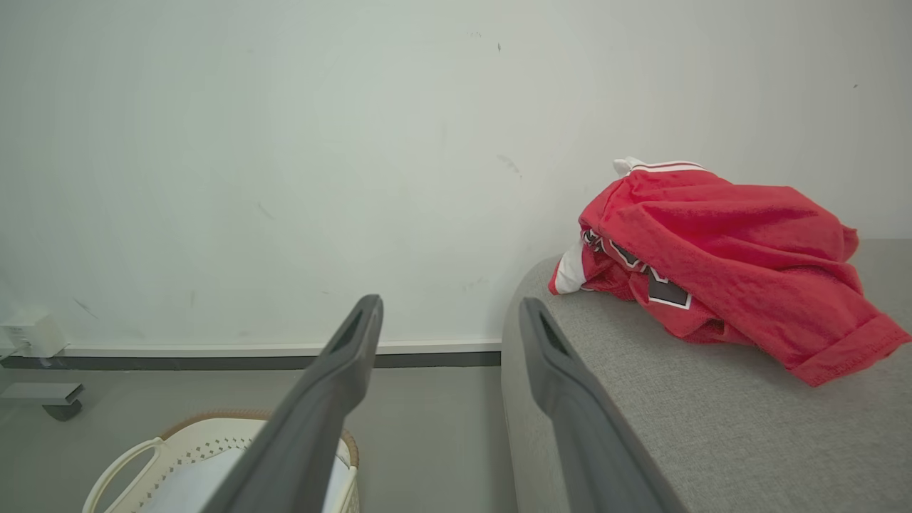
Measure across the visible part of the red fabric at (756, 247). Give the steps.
Actual size ≈ 12.2 cm
Opposite edges: (723, 341), (778, 186)
Size in pixels = √((778 − 723)² + (341 − 186)²) = 164 px
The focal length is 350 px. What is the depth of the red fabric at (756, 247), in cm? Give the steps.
Distance from the camera = focal length × actual size / size in pixels = 350 × 12.2 / 164 = 26.0 cm
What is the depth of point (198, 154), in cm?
55.6
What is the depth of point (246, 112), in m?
0.53
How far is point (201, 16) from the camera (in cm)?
46.3
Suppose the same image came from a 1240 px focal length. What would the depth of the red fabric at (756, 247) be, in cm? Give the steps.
Distance from the camera = focal length × actual size / size in pixels = 1240 × 12.2 / 164 = 92.2 cm
